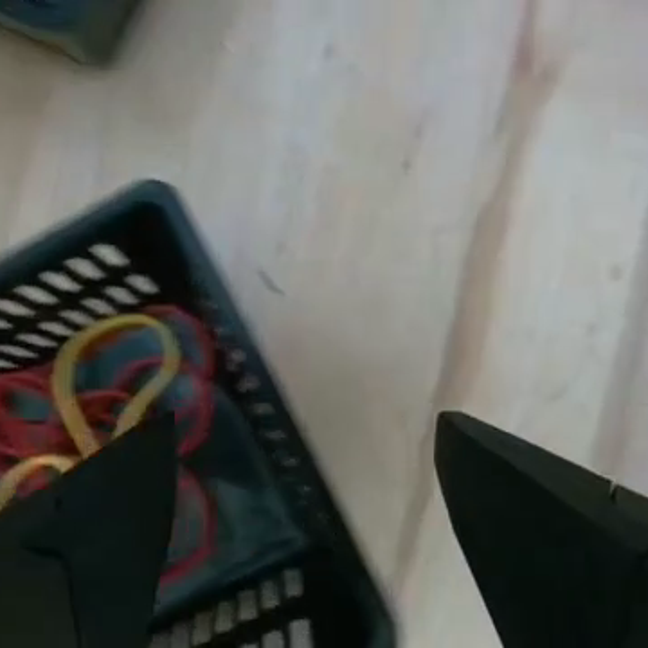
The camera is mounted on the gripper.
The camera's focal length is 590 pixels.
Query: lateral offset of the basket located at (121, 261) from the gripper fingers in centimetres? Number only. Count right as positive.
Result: -4.2
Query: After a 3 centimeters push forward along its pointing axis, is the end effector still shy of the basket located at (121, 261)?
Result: yep
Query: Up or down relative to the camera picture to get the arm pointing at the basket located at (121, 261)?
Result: up
